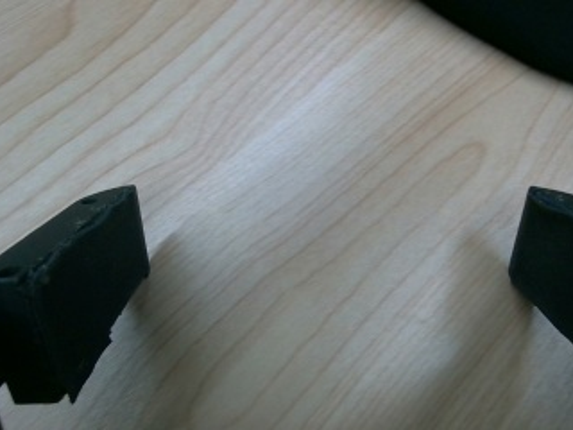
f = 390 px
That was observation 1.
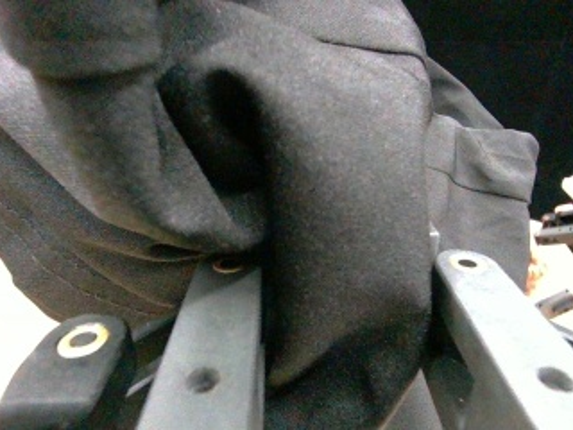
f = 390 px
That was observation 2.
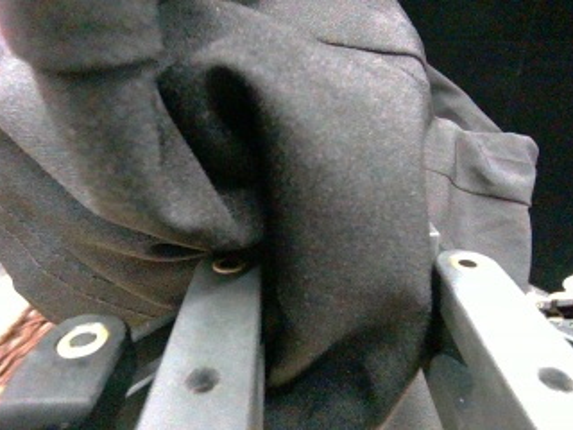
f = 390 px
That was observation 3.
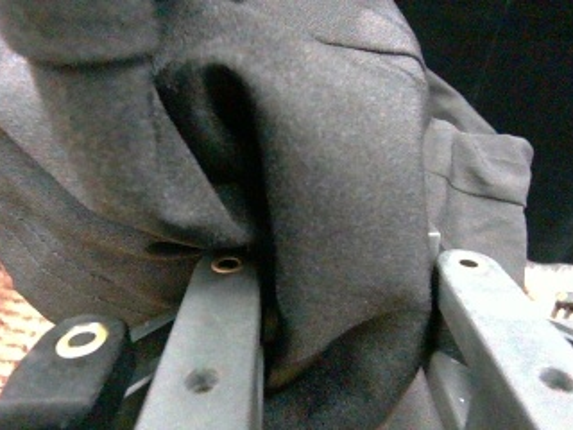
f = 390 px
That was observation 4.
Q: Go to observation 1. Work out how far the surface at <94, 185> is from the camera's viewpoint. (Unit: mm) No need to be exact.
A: 111
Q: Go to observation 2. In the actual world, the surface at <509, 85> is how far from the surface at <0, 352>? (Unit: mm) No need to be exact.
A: 1191
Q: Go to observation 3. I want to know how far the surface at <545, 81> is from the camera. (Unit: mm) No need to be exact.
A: 883
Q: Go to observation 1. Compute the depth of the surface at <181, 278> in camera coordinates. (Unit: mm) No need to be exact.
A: 100
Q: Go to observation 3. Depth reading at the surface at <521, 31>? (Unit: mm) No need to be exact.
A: 871
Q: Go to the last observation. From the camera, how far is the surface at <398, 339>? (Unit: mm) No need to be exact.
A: 74
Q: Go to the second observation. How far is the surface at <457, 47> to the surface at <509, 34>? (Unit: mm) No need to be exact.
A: 135
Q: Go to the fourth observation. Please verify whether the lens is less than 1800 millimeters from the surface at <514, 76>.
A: yes
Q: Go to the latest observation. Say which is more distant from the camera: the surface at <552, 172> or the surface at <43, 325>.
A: surface at <552, 172>
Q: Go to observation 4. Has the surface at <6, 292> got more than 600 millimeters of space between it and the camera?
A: no
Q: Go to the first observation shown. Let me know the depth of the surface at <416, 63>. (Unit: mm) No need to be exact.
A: 124
